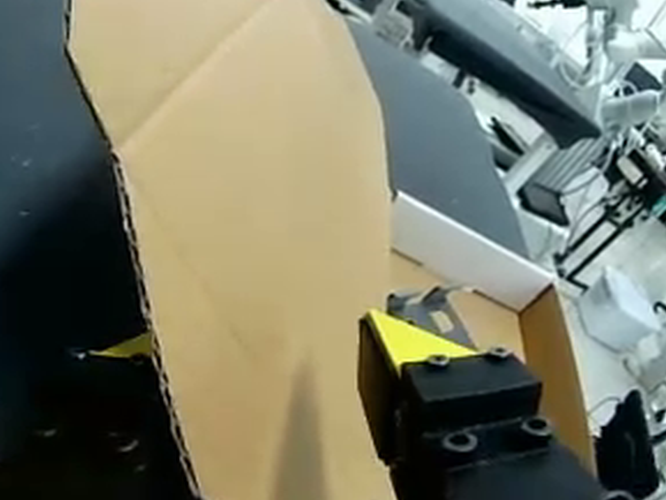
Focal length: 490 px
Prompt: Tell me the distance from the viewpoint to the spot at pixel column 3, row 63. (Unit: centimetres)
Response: 22.3 centimetres

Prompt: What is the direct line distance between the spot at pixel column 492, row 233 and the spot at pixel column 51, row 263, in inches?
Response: 13.7 inches

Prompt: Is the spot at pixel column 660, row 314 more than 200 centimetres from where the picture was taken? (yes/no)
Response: Yes

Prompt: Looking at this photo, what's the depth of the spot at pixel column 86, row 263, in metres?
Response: 0.190 metres

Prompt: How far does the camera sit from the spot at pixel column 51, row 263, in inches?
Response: 7.0 inches

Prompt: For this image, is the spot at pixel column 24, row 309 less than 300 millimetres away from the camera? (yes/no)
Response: Yes

